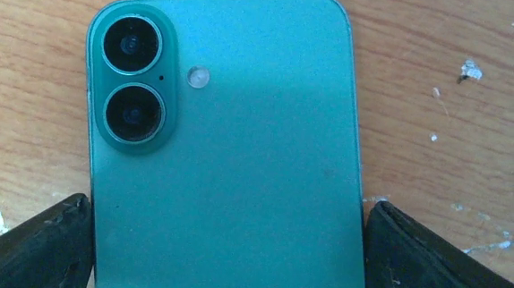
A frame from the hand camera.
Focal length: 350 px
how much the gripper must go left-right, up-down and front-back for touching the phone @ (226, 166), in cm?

0.2 cm to the left / 1.5 cm up / 0.1 cm forward.

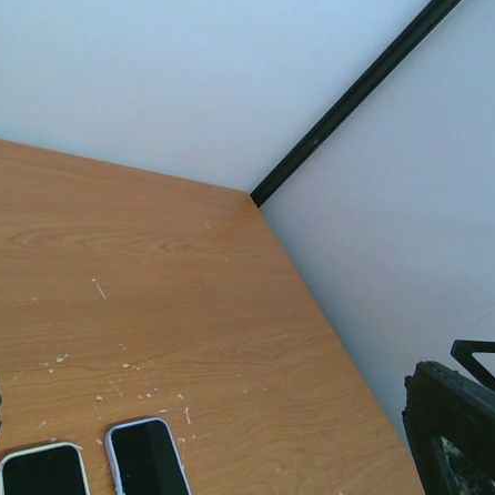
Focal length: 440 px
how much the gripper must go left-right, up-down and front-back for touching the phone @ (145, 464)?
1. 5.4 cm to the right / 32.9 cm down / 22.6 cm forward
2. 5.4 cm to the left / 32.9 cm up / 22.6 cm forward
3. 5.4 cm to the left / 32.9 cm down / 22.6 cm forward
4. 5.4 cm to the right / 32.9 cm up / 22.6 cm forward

3

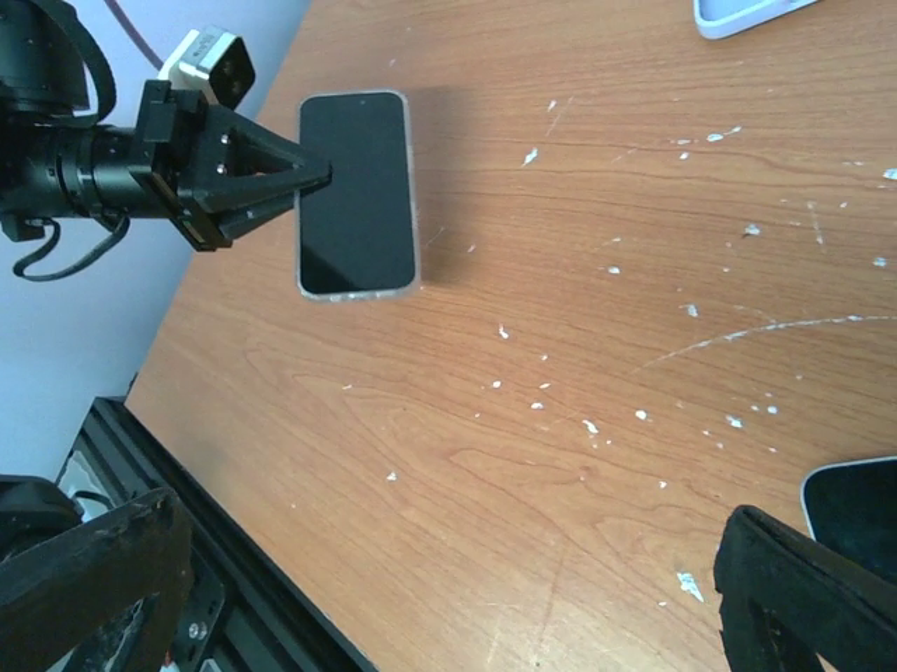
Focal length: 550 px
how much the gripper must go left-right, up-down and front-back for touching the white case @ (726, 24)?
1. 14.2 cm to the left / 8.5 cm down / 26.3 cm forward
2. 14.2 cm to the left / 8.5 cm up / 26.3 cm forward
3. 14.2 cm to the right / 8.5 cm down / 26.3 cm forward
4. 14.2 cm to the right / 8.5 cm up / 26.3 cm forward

4

